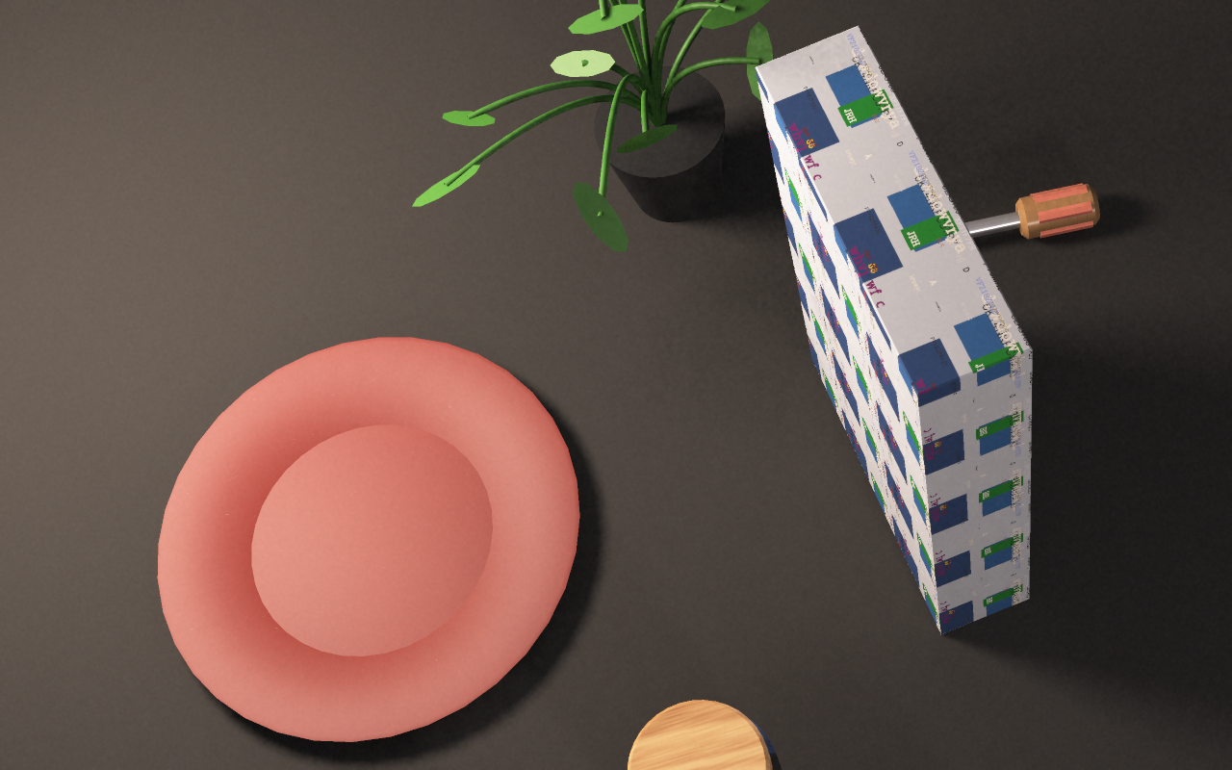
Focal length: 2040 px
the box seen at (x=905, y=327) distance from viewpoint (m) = 0.88
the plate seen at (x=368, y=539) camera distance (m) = 1.22
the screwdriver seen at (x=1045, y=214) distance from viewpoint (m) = 1.21
